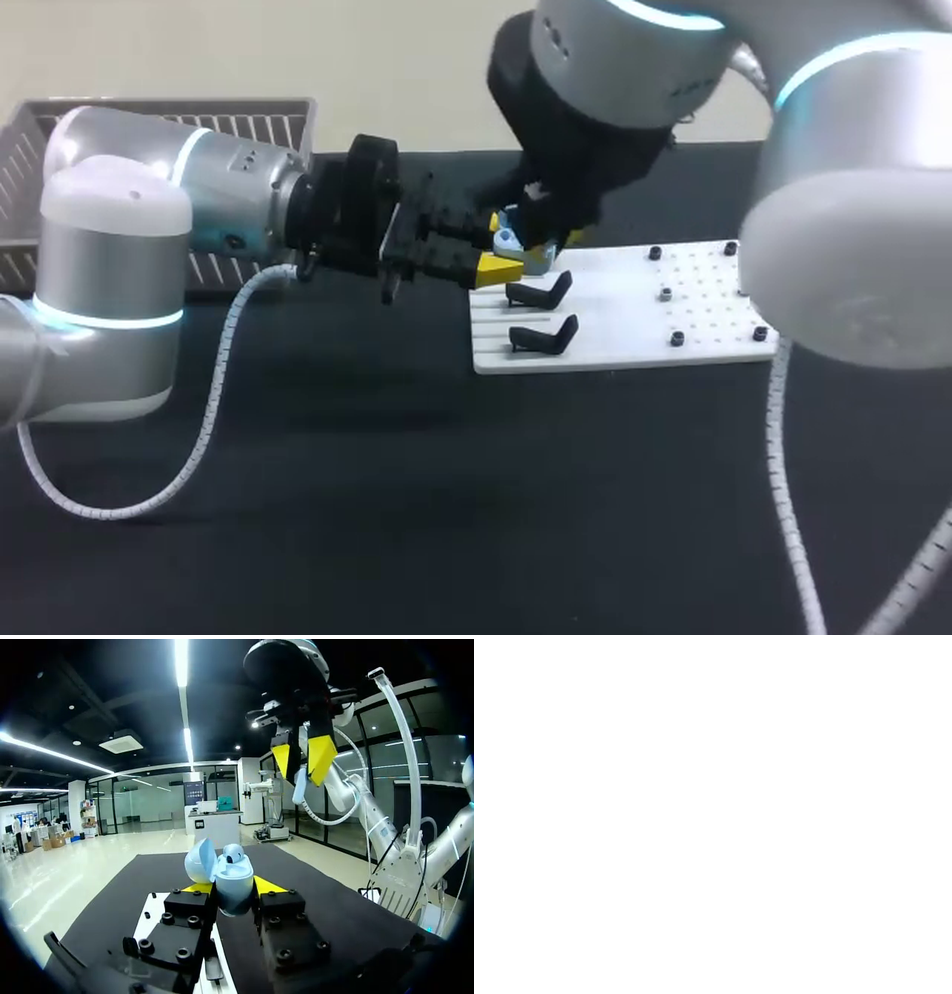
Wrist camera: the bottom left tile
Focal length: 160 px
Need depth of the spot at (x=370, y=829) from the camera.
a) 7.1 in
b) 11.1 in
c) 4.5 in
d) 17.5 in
d

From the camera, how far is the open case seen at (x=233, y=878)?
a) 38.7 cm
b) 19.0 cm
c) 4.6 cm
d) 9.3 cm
d

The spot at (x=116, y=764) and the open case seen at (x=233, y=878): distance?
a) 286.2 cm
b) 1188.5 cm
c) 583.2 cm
c

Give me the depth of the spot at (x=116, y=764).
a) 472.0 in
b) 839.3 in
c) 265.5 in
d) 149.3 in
d

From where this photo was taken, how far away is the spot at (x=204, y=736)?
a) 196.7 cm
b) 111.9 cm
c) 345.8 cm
c

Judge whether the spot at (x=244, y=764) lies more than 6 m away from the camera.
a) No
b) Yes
a

